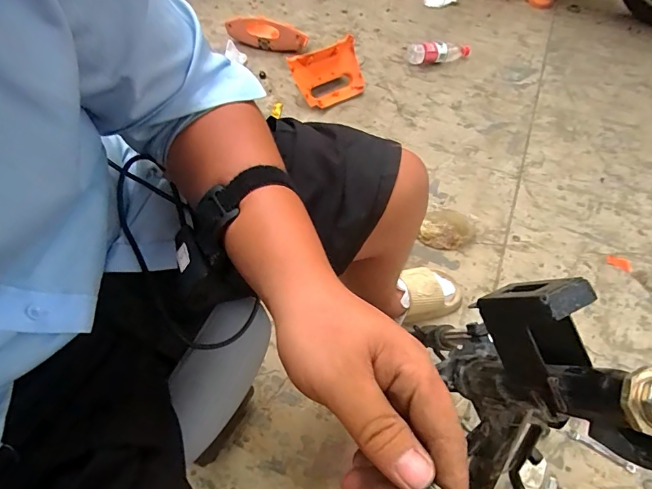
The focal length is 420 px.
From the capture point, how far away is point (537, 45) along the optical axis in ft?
4.929

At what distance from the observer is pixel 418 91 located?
1.365m

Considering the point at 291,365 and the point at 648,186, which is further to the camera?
the point at 648,186

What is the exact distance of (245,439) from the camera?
0.799 m

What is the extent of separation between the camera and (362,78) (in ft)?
4.392

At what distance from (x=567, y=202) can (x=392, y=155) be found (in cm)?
86.0

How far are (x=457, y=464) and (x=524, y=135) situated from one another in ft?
4.262

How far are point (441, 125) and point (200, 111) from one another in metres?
1.090

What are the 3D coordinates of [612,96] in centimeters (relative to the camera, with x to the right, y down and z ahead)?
(93.6, -48.2, 135.8)

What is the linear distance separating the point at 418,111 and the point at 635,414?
1.170m

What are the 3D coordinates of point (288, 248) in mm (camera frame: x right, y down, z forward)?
(-24, 3, 266)

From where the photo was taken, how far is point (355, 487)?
0.697 feet

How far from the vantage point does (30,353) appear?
0.298 metres

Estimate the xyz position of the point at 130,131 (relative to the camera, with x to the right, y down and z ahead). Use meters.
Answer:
(-0.152, -0.088, 0.324)

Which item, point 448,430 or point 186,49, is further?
point 186,49

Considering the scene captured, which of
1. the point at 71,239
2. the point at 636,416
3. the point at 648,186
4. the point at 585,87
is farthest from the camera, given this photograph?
the point at 585,87

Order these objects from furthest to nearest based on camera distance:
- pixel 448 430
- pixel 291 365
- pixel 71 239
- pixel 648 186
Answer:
pixel 648 186, pixel 71 239, pixel 291 365, pixel 448 430

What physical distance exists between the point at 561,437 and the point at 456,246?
1.486 feet

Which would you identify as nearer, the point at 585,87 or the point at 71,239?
the point at 71,239

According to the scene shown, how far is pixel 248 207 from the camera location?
0.292 m

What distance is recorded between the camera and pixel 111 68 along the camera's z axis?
268 millimetres

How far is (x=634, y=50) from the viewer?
150.7cm

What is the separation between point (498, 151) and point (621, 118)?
0.447 metres
